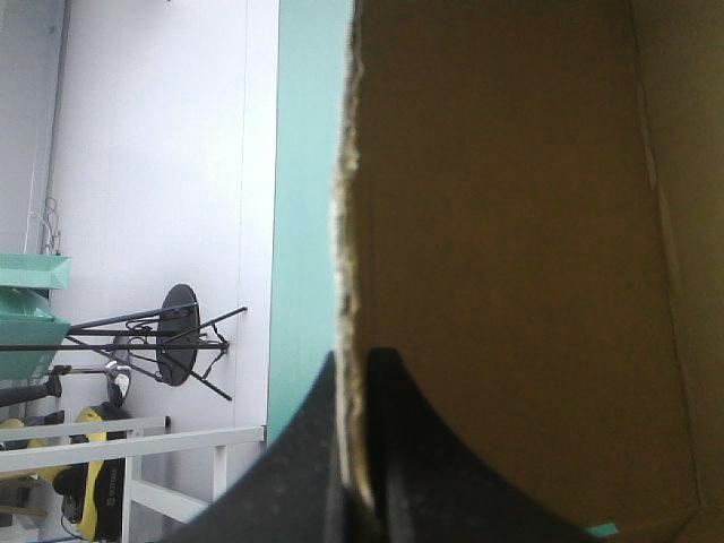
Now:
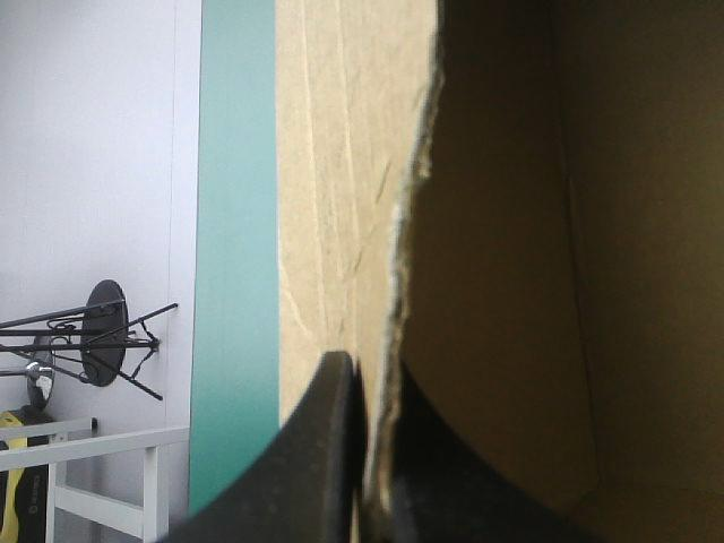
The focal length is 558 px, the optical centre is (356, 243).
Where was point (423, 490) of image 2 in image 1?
on the gripper
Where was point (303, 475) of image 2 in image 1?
on the gripper
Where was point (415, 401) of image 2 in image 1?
on the gripper
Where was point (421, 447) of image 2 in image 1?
on the gripper
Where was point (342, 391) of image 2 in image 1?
on the gripper
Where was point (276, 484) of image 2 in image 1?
on the gripper
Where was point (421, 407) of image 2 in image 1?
on the gripper
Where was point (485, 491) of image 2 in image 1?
on the gripper
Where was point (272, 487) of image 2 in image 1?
on the gripper
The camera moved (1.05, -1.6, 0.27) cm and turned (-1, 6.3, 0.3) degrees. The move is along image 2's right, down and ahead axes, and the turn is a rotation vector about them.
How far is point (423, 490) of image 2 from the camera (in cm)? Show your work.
Same point in image 1: it moves with the camera, so can't triangulate
Depth ≈ 6.8 cm
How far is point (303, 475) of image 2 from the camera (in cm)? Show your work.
Same point in image 1: it moves with the camera, so can't triangulate
Depth ≈ 7.3 cm
